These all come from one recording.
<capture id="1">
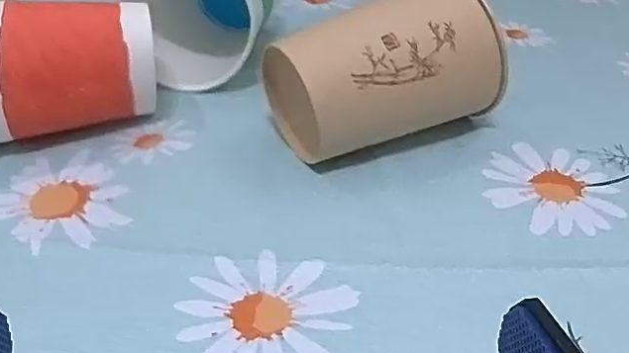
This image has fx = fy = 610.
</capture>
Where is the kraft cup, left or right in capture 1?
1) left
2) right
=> 2
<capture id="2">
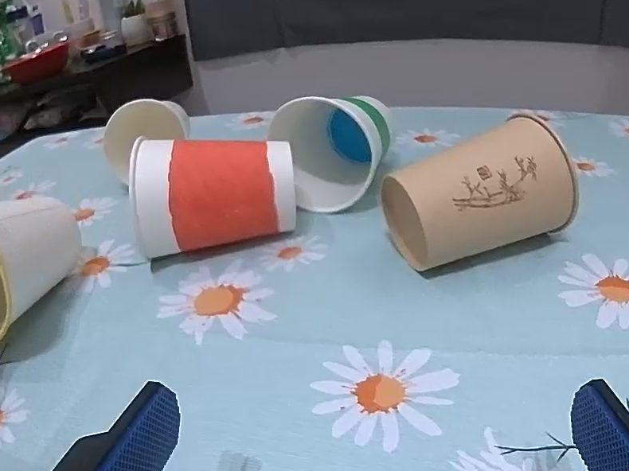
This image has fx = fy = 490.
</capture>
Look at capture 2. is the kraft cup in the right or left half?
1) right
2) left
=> 1
